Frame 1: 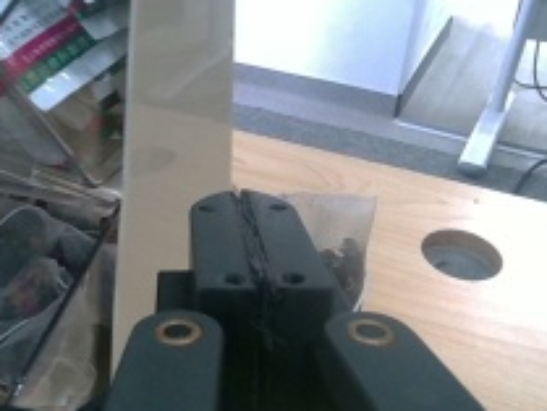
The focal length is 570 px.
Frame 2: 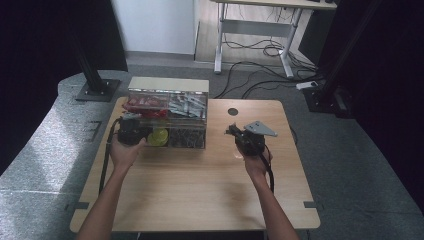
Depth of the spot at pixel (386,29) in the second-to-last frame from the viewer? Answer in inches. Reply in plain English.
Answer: I'd estimate 68.5 inches.
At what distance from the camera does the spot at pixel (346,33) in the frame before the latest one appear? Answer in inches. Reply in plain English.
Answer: Maybe 69.9 inches.
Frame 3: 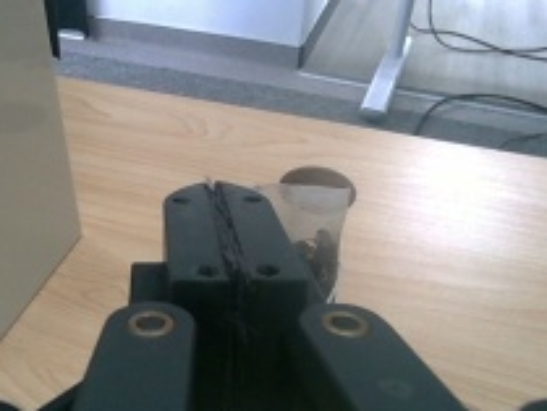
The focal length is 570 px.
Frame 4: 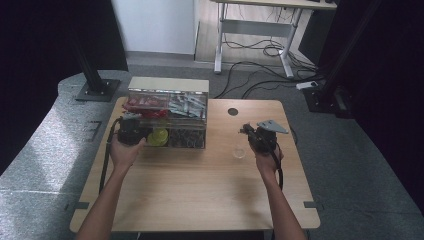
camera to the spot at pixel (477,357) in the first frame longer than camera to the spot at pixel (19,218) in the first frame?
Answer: yes
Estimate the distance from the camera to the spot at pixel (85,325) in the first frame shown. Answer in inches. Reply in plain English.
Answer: Around 9.3 inches.
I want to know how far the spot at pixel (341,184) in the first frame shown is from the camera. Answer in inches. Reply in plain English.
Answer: Its depth is about 17.8 inches.
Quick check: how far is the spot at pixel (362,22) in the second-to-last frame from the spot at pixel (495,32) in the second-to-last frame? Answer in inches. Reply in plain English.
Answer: They're about 17.3 inches apart.
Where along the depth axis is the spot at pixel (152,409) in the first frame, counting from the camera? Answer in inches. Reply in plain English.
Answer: The spot at pixel (152,409) in the first frame sits about 2.2 inches away.
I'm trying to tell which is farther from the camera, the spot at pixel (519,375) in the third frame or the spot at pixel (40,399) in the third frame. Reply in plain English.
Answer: The spot at pixel (519,375) in the third frame is more distant.
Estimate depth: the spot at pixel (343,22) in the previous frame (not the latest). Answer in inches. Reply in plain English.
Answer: It's roughly 83.3 inches from the lens.
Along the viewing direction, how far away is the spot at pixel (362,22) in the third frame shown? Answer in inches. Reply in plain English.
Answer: The spot at pixel (362,22) in the third frame shown sits about 83.5 inches away.
